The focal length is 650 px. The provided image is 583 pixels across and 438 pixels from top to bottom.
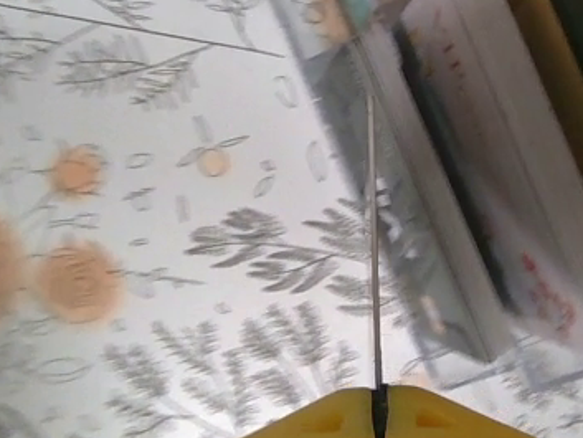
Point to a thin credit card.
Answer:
(372,242)

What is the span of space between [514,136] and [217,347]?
0.138 meters

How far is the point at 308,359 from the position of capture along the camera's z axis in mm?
219

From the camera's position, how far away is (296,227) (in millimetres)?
214

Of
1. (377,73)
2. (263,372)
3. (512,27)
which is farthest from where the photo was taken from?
(263,372)

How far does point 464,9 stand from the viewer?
12.0 cm

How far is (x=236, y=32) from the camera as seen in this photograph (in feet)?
0.693

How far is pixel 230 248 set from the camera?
0.220 m

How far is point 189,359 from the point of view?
228 mm

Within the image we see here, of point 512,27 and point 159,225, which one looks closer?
point 512,27

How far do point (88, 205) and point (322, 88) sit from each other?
0.090 m

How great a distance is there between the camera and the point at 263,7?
8.20 inches

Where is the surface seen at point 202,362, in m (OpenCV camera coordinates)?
(-0.030, 0.048, 0.227)

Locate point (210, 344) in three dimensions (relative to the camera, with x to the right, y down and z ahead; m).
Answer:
(-0.027, 0.042, 0.225)

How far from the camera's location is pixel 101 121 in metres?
0.225

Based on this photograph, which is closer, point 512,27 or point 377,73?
point 512,27

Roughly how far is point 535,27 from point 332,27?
0.307 feet

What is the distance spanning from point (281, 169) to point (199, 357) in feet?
0.230
